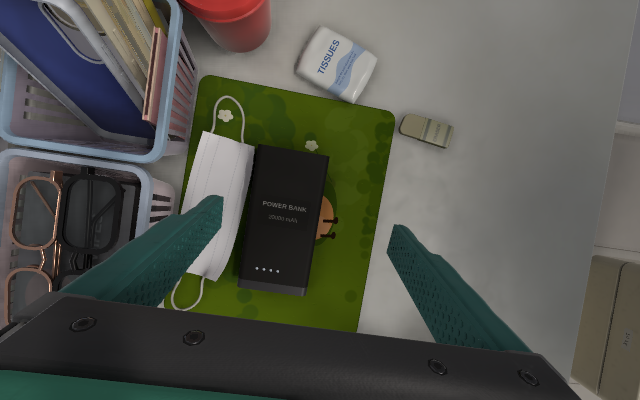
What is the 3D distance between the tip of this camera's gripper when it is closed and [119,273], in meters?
0.125

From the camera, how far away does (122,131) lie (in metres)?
0.288

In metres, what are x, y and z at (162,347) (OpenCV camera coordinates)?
(-0.034, 0.032, 0.061)

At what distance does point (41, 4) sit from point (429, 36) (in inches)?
12.90

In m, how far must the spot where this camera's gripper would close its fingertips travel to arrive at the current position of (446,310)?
0.108

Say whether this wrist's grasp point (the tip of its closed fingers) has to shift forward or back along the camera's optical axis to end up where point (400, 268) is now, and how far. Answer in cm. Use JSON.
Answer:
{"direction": "back", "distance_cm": 2.5}

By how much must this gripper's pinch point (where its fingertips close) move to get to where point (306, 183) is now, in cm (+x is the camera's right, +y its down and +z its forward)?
(-0.5, -3.5, 7.3)

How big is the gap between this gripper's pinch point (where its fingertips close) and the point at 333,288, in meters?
0.139

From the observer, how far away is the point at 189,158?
302 millimetres

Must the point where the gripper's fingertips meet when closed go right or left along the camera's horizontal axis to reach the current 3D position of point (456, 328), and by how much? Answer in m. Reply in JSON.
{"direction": "right", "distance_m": 0.065}

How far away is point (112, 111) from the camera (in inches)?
10.08

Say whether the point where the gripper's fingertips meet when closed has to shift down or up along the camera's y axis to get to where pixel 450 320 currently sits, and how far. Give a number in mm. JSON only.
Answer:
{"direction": "down", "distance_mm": 33}

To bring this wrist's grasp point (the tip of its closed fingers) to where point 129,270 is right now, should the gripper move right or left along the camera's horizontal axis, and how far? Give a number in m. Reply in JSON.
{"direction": "left", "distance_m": 0.059}

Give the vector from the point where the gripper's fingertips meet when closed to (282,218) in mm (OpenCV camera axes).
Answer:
(-29, 0, 75)

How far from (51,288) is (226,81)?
23.4 cm

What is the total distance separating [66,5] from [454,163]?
1.127 feet

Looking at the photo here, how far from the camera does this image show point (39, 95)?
0.773 feet

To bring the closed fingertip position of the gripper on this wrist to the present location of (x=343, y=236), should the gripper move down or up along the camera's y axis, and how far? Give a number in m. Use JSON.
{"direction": "down", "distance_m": 0.022}

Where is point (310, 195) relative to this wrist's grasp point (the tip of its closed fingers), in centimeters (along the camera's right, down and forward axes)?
(-0.1, -2.3, 7.5)

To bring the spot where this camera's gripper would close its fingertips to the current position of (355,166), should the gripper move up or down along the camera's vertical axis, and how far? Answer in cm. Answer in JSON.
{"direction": "up", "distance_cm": 5.6}
